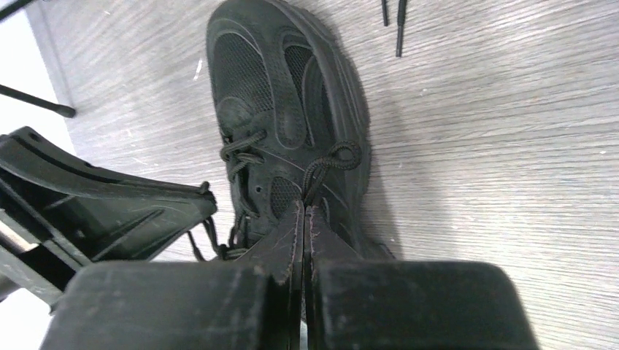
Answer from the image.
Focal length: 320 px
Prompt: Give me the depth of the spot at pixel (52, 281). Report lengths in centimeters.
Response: 17.0 centimeters

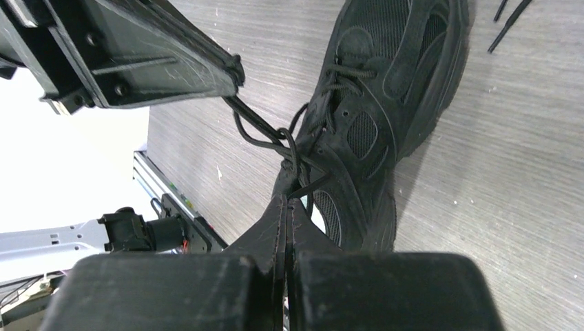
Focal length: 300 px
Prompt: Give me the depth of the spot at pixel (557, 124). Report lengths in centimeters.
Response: 18.5 centimeters

